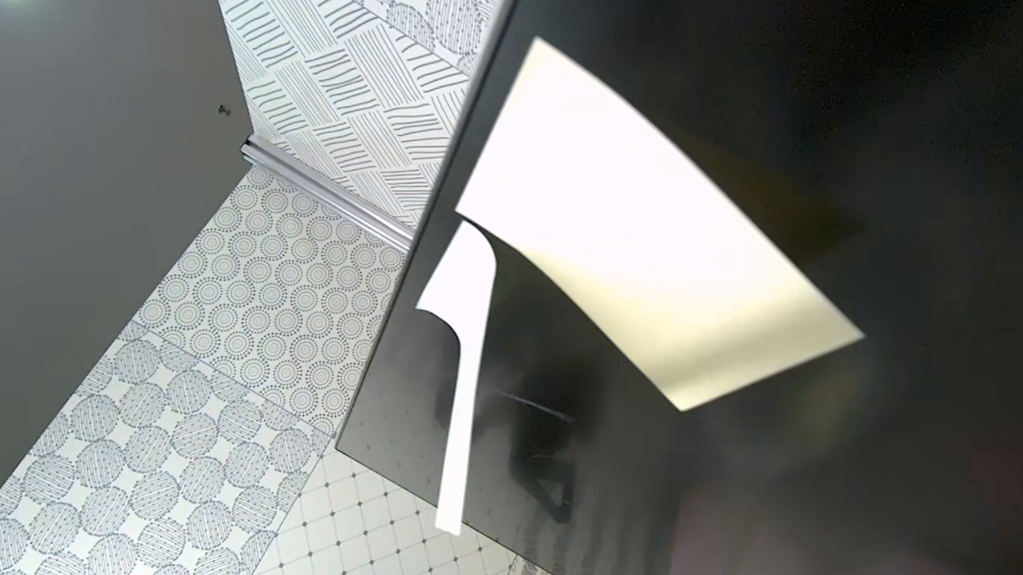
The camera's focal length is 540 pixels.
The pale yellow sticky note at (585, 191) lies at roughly 4.5 inches from the camera.
